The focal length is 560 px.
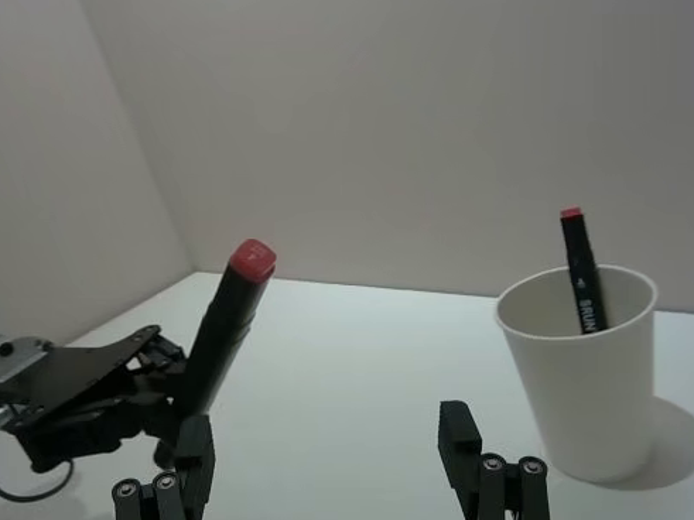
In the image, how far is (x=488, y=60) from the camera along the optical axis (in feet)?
1.569

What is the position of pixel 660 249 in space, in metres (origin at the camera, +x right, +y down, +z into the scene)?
(0.251, -0.008, 0.460)

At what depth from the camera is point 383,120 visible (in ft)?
1.898

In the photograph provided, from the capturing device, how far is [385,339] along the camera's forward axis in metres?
0.583

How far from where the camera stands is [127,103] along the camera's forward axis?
0.886 meters

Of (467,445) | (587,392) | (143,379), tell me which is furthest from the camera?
(587,392)

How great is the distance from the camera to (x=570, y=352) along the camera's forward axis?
0.961 feet

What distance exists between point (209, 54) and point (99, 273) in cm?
37.7

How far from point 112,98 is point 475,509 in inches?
32.82

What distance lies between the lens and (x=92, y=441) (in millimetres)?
255

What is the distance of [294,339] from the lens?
643 mm

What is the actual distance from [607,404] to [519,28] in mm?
298

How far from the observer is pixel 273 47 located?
2.034 ft

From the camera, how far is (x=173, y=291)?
88.2 cm

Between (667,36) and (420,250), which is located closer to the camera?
(667,36)

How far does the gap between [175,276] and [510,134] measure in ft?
2.061

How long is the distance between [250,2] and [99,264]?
458 mm

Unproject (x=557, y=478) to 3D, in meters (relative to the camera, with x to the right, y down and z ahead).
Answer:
(0.132, 0.137, 0.355)

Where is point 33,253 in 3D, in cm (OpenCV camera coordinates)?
(-44.2, -0.9, 75.4)

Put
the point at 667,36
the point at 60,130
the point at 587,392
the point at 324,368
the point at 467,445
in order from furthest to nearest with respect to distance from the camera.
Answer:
the point at 60,130, the point at 324,368, the point at 667,36, the point at 587,392, the point at 467,445

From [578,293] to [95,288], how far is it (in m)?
0.715

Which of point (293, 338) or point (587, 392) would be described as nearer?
point (587, 392)

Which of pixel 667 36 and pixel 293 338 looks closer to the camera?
pixel 667 36
